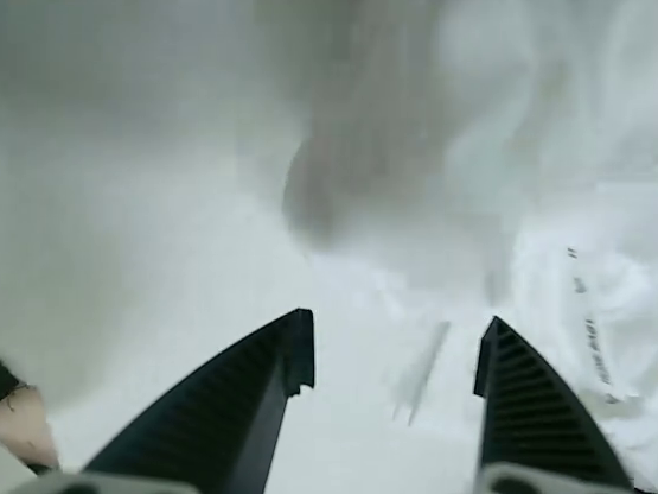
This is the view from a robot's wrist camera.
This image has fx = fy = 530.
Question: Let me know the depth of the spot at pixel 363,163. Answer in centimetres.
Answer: 16.3cm.

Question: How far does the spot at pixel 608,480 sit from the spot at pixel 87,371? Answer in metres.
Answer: 0.163m.

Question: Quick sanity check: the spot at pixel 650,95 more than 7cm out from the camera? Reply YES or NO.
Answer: YES.

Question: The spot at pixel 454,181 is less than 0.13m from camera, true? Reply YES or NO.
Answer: NO.

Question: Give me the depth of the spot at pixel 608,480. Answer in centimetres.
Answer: 7.7cm.

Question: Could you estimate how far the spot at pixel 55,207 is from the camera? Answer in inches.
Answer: 6.4in.

